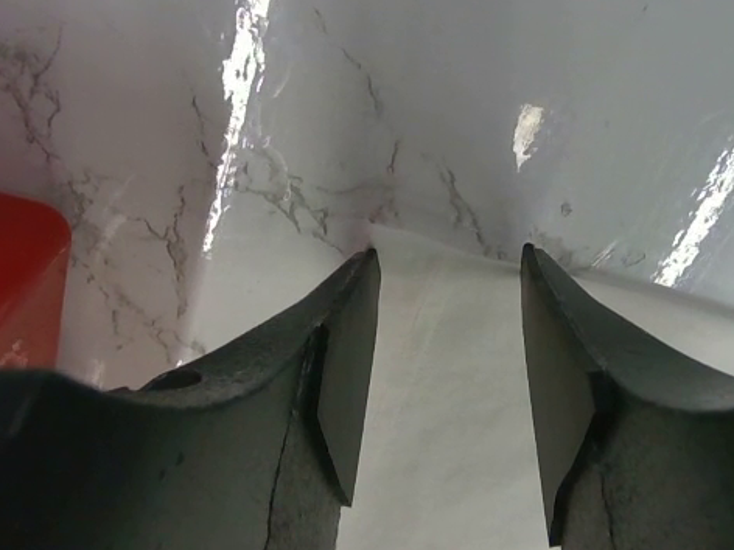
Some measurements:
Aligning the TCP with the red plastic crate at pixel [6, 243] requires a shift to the left.
